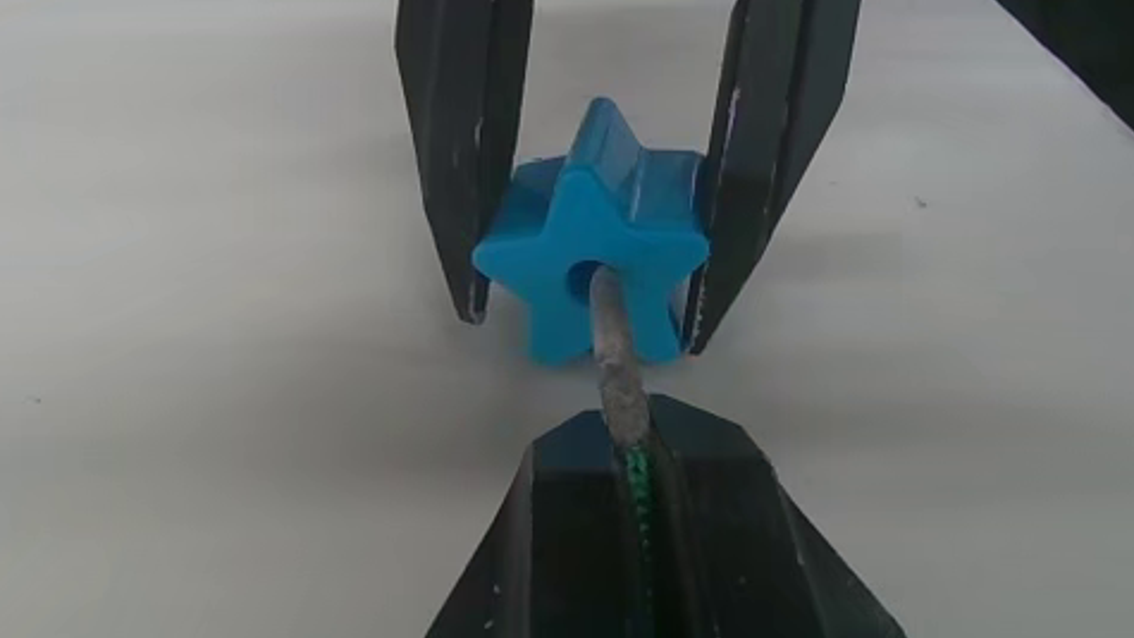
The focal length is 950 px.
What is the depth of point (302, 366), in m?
0.143
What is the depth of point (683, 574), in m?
0.067
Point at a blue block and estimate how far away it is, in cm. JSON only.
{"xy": [614, 201], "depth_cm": 12.1}
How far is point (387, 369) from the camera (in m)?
0.142
